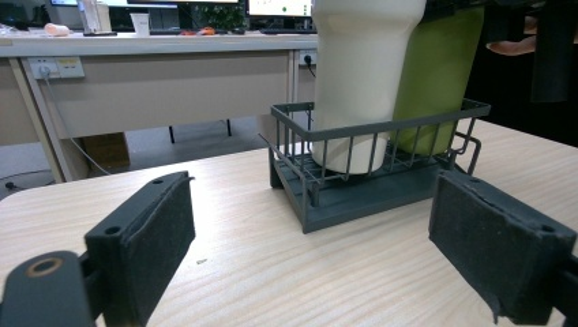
how far the basket @ column 368, row 205 from the spot at column 420, row 221
(a) 0.057 m
(b) 0.090 m
Answer:
(a)
Is the basket @ column 368, row 205 or is the spot at column 359, row 112 the farther one from the camera?
(a) the spot at column 359, row 112
(b) the basket @ column 368, row 205
Answer:
(b)
Estimate how far from the lens the spot at column 109, row 49 is.
(a) 2.455 m
(b) 1.211 m
(c) 0.598 m
(d) 0.295 m
Answer:
(b)
What's the camera's distance to the spot at column 434, row 44?
(a) 0.429 m
(b) 0.630 m
(c) 0.292 m
Answer:
(c)
Need to know the nearer one: the spot at column 254, row 312 or the spot at column 424, row 142.
(a) the spot at column 424, row 142
(b) the spot at column 254, row 312
Answer:
(b)
In this image, which is closer: the spot at column 252, row 279 or the spot at column 420, row 221?
(a) the spot at column 252, row 279
(b) the spot at column 420, row 221
Answer:
(a)
Straight-line distance, the spot at column 359, row 112 to the spot at column 109, row 49?
(a) 0.705 m
(b) 0.380 m
(c) 1.310 m
Answer:
(c)
